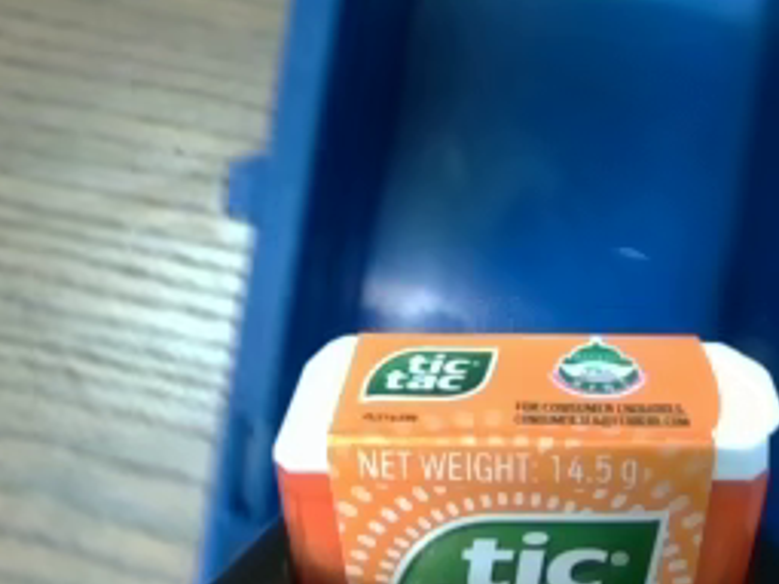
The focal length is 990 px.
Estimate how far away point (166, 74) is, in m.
0.229
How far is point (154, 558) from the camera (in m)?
0.225
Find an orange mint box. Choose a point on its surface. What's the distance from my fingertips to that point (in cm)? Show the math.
Where the fingertips would meet: at (503, 580), depth ≈ 9.6 cm
Orange mint box: at (526, 472), depth ≈ 6.8 cm
Forward = object depth - fingertip depth = 6.8 - 9.6 = -2.8 cm
Right of the fingertips ≈ 0.2 cm
Down from the fingertips ≈ -1.8 cm
Distance = √(forward² + right² + down²) = √((-2.8)² + 0.2² + (-1.8)²) = 3.3 cm
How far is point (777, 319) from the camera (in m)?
0.186
